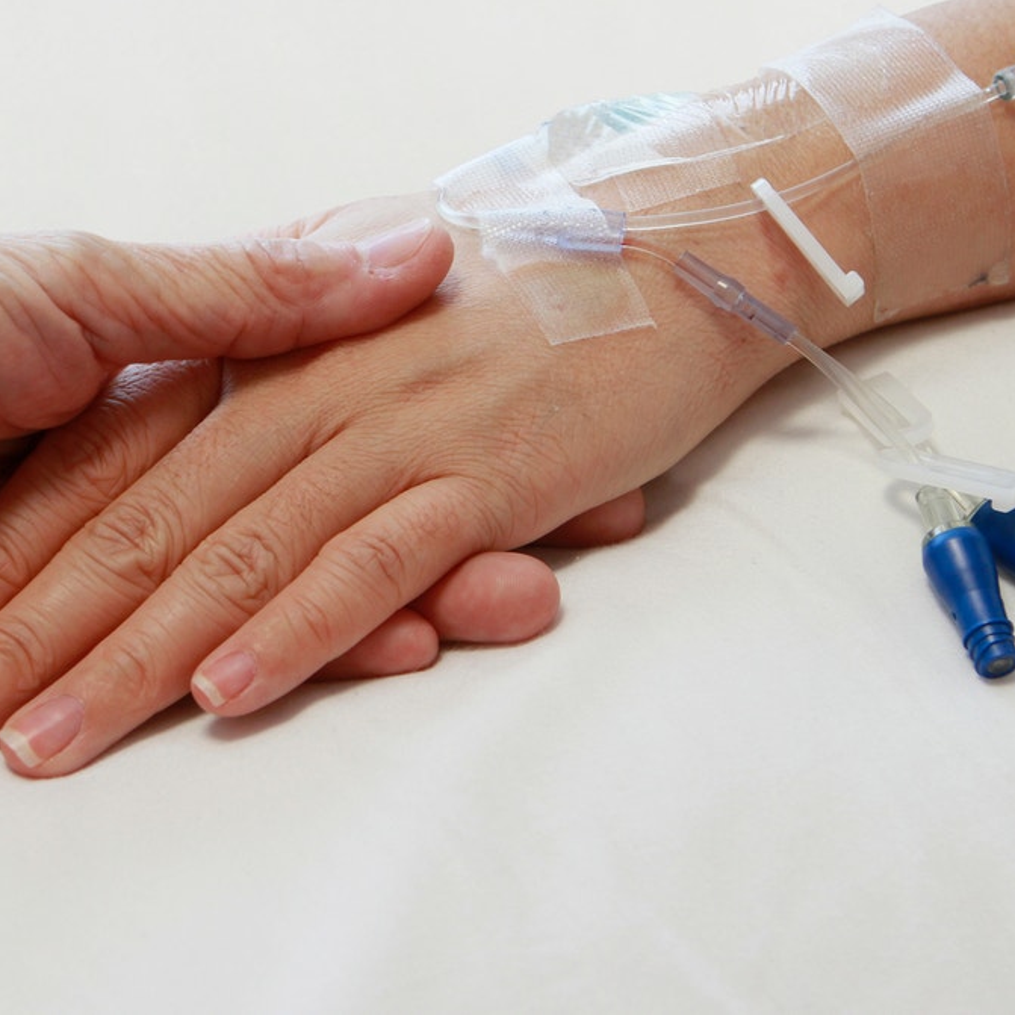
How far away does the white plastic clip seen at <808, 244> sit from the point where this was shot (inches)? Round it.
around 15 inches

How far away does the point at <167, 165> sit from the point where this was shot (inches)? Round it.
around 20 inches

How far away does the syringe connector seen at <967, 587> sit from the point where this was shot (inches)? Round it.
around 13 inches

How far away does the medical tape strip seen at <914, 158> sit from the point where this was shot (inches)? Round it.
around 15 inches

